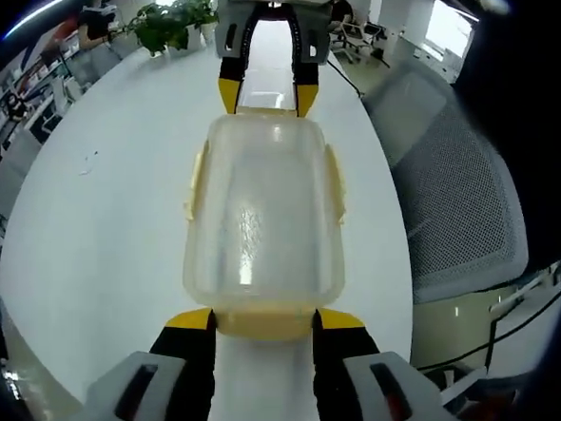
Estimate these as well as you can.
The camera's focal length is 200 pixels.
[request] The spot at 193,135 is less than 600 millimetres from camera, true? Yes or no?
[reply] Yes.
[request] Which one is closer to the lens, the container at 263,209 or the spot at 365,75, in this image?
[reply] The container at 263,209.
[request] For this image, determine the depth of the spot at 368,228. Roughly is fine. Say it as you would aloud.
[reply] Two hundred forty-three millimetres.
